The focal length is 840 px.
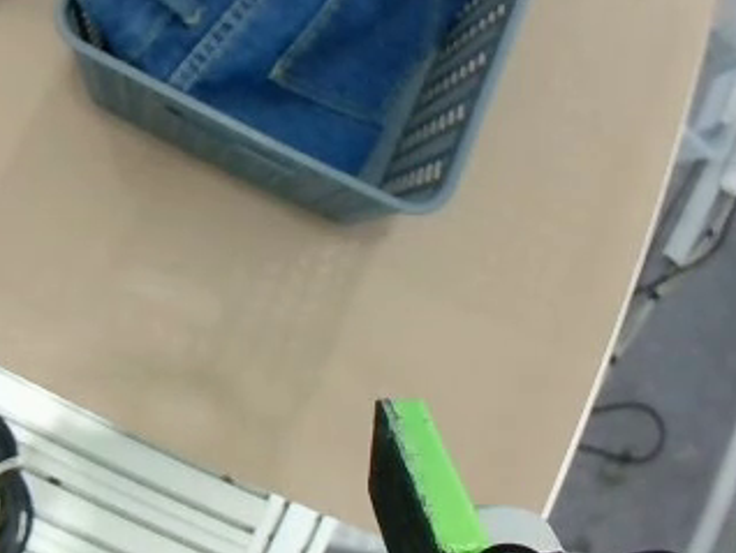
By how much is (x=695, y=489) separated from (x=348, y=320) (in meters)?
1.37

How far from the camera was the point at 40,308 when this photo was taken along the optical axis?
48.0cm

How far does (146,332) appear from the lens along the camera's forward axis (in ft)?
1.63

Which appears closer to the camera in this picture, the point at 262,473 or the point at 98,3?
the point at 98,3

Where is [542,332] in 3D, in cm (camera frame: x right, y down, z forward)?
(12.1, 3.9, 57.1)

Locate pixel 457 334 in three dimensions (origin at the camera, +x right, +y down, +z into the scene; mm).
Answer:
(59, 38, 554)

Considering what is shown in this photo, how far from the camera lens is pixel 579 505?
1563 millimetres

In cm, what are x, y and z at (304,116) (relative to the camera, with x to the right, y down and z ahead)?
(-3.7, -9.5, 49.3)

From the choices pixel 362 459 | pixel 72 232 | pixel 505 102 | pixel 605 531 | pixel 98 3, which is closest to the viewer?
pixel 98 3

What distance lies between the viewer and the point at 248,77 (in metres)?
0.44

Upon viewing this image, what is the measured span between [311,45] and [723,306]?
1478mm

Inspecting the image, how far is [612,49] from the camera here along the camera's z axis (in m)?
0.61

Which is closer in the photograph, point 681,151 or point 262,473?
point 262,473

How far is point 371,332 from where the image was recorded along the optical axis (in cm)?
53.8

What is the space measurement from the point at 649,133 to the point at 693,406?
47.06 inches

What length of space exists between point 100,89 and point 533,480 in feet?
1.24

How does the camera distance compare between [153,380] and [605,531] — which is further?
[605,531]

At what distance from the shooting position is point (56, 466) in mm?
604

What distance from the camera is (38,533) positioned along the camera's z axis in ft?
1.96

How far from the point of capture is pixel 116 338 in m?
0.49

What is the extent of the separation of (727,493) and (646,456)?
0.725 ft

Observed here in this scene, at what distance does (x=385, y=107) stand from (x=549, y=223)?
143 millimetres

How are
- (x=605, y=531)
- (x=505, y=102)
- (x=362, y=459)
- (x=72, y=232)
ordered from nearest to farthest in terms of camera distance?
(x=72, y=232)
(x=362, y=459)
(x=505, y=102)
(x=605, y=531)
